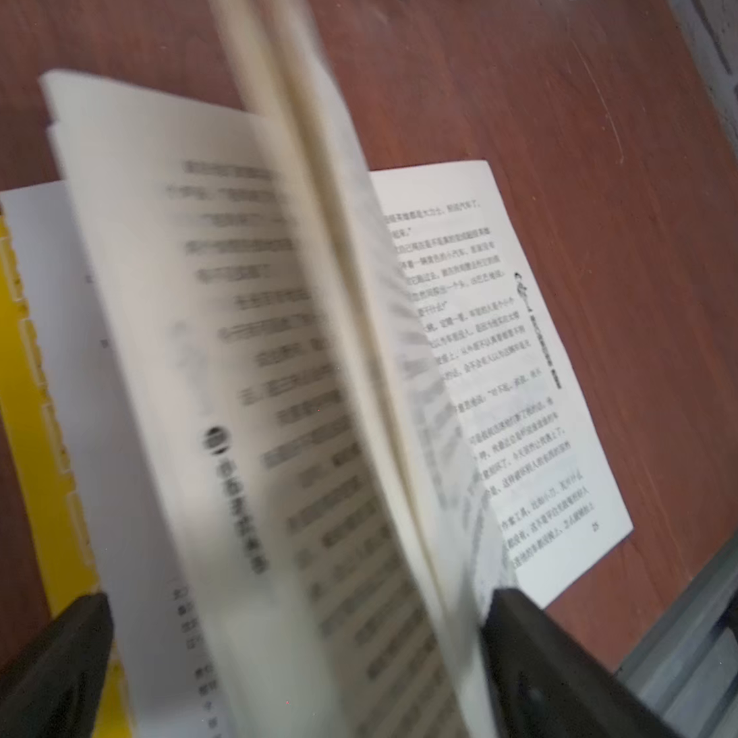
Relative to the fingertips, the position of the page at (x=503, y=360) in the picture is higher.
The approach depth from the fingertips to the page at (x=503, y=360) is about 5.7 in.
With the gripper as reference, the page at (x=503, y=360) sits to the right.
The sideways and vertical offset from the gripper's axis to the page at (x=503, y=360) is 4.2 in right and 0.9 in down.
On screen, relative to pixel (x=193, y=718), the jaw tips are higher.
